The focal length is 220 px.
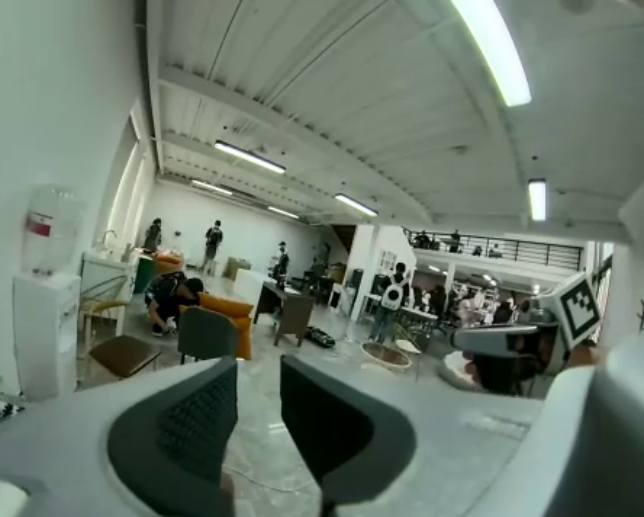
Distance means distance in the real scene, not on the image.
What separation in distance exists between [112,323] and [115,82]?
2360 millimetres

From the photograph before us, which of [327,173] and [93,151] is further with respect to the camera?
[327,173]

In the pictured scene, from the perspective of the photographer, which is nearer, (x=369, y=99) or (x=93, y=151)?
(x=93, y=151)

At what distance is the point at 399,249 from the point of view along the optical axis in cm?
521.8

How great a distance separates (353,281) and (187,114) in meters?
4.780

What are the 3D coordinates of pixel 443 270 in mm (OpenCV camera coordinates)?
(2822, 299, 5016)

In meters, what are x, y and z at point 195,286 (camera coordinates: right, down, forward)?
(-1.325, 0.318, 2.055)

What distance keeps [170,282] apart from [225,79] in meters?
2.391

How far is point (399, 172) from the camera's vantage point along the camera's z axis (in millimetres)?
3418

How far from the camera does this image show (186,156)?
12.752ft

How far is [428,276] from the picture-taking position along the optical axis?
201.68 inches

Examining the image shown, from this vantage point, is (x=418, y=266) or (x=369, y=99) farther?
(x=418, y=266)

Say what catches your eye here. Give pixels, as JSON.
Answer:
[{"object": "water dispenser", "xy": [47, 304]}]

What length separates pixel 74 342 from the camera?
78.3 centimetres

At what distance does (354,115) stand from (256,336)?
316.4cm

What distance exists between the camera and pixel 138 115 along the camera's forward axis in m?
1.908

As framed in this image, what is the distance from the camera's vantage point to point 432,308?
16.303 ft

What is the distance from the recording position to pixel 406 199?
416.9 centimetres
